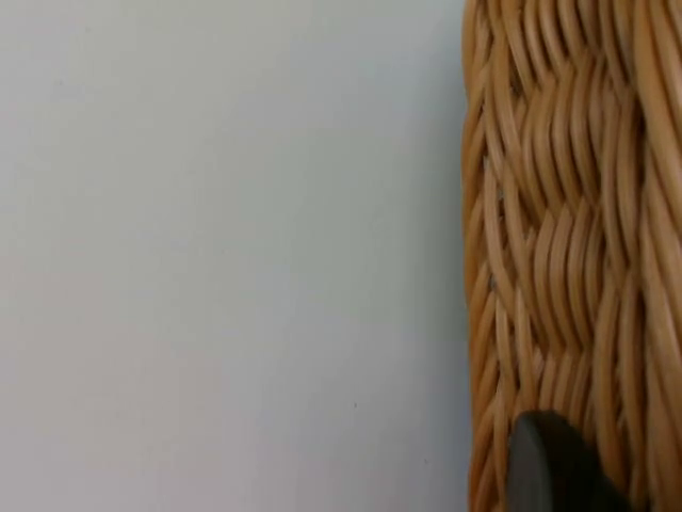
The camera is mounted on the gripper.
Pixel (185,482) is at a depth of 7.7 inches.
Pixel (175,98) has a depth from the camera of 7.9 inches.
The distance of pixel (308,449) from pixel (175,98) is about 4.8 inches.
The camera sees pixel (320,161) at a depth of 9.1 inches.
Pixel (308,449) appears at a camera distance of 8.7 inches.
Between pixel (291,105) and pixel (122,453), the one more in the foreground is pixel (122,453).
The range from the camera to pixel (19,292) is 6.8 inches.
